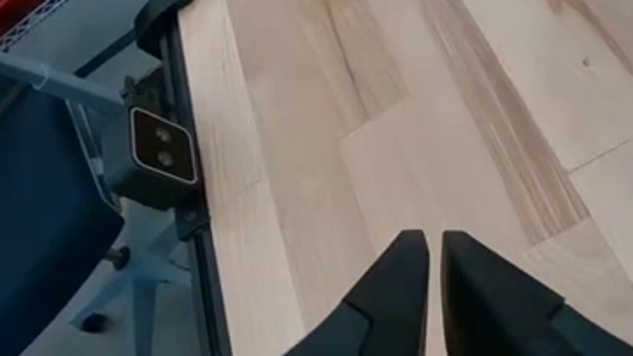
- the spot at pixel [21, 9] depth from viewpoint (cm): 183.5
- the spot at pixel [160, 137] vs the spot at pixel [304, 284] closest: spot at pixel [304, 284]
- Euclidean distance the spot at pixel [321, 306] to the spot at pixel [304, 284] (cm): 1.6
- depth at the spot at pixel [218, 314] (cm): 31.2
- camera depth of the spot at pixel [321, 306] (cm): 27.6
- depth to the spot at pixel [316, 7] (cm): 35.4
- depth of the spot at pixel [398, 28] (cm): 31.0
